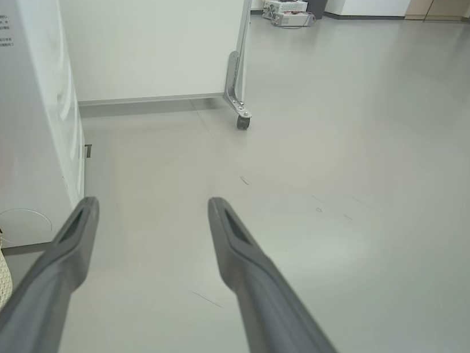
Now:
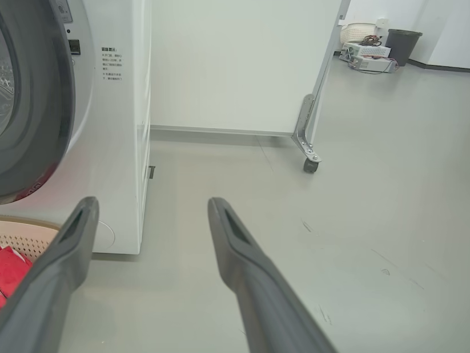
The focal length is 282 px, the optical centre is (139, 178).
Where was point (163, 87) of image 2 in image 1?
[87, 59]
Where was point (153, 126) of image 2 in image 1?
[83, 102]
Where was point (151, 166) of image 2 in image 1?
[87, 145]
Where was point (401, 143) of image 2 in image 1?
[322, 90]
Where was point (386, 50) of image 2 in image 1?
[304, 4]
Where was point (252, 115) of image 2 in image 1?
[182, 79]
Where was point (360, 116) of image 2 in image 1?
[285, 70]
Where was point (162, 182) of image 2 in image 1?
[100, 160]
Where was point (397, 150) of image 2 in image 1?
[320, 98]
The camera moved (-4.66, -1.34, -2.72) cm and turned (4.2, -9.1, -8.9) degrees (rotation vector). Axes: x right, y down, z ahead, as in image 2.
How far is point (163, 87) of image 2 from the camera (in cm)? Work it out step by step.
Match in image 1: (87, 59)
Lens distortion: small
Without the rotation = (87, 59) rotated by (-4.2, 9.1, 8.9) degrees = (150, 81)
Parallax in x = 150 - 163 = -13 px
Pixels from centre = 150 - 139 = 11 px
Depth = (focal length * move right - pixels from centre * move ahead) / parallax = (282 * (-4.66) - 11 * (-2.72)) / (-13) = (-1314.12 - (-29.92)) / (-13) = -1284.2 / (-13) = 98.8 cm
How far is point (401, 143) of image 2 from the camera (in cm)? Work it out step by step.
Match in image 1: (322, 90)
Lens distortion: too large to triangulate
Depth ~ 113.8 cm
